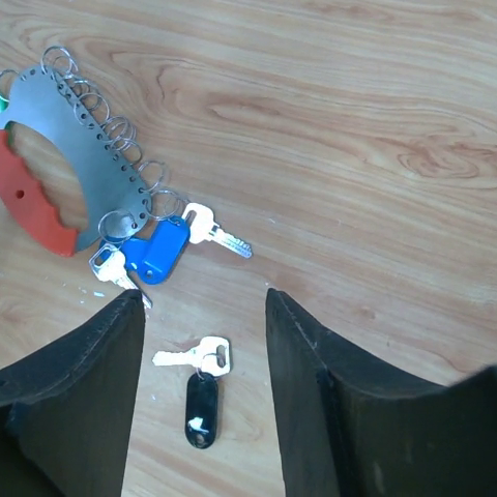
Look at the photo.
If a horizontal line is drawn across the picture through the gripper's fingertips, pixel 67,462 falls below it.
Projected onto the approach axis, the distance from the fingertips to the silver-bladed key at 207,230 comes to 11 centimetres.
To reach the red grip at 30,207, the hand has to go left.
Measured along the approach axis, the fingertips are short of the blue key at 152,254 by 10 centimetres.
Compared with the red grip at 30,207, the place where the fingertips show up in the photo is lower.
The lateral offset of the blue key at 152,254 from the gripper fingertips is 3 centimetres left.
